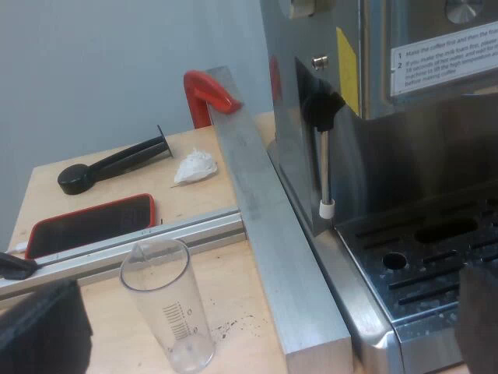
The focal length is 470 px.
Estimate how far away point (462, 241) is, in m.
0.39
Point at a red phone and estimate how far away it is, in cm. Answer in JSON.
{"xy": [90, 222], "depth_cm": 55.6}
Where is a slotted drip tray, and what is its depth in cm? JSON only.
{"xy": [436, 257], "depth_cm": 38.3}
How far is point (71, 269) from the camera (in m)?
0.49
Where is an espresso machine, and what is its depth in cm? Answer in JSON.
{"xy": [405, 156], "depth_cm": 40.2}
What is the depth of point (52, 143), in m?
1.02
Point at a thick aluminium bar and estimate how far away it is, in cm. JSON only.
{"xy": [264, 218], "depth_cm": 46.1}
